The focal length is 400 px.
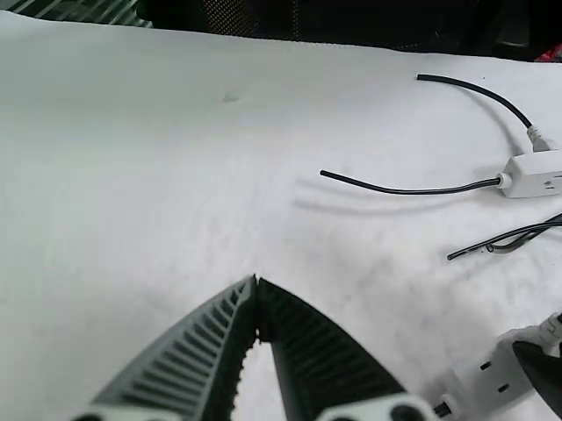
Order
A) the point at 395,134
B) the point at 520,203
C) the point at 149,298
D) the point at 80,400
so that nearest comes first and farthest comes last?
the point at 80,400
the point at 149,298
the point at 520,203
the point at 395,134

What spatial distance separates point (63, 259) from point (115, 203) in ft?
0.145

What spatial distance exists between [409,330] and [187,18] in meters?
0.372

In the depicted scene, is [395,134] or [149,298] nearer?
[149,298]

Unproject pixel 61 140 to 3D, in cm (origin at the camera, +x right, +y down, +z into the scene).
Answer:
(-15.0, -4.6, 28.4)

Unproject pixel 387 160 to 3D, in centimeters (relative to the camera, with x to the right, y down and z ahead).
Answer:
(7.7, -3.0, 26.8)

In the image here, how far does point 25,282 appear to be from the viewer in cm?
22.2

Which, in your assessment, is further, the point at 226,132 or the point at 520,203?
the point at 226,132

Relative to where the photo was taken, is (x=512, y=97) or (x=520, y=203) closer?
(x=520, y=203)

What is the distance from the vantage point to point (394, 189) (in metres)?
0.256

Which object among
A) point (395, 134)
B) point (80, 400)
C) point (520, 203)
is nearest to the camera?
point (80, 400)

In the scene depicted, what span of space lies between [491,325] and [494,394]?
0.039 m

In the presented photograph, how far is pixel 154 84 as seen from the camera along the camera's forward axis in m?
0.316

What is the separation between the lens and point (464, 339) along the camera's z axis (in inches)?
7.94

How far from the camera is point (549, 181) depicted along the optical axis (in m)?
0.245

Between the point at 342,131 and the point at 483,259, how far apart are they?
0.123 m

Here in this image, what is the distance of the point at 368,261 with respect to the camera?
0.228 metres

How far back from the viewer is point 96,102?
0.306 meters

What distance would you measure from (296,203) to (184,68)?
0.159m

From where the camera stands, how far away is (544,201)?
0.248 meters

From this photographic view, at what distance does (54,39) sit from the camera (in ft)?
1.145

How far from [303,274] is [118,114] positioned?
184 millimetres

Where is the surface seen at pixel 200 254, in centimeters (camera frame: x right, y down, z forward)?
(-4.2, 2.8, 23.1)
